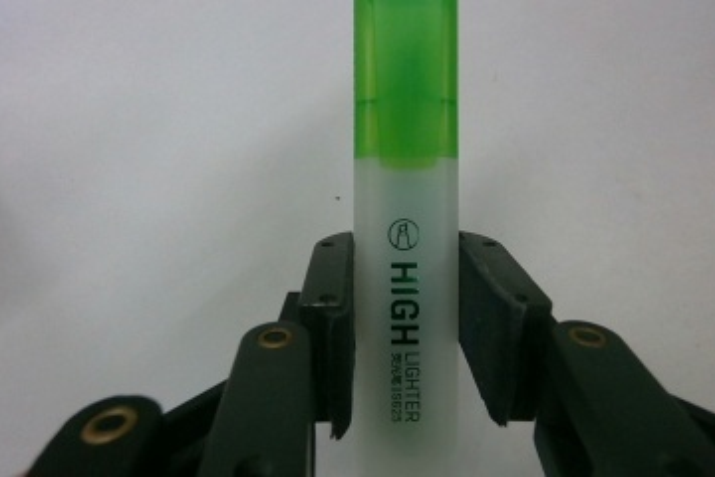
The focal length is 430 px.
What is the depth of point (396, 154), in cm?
8.6
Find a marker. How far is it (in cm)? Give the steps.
Position in the image: (406, 28)
Edges: (356, 238), (455, 238)
Size in the image = 455 - 356 = 99 px
Actual size ~ 2.1 cm
Distance = focal length * actual size / size in the image = 430 * 2.1 / 99 = 9.1 cm
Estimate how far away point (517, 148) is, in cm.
18.0
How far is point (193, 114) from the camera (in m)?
0.194
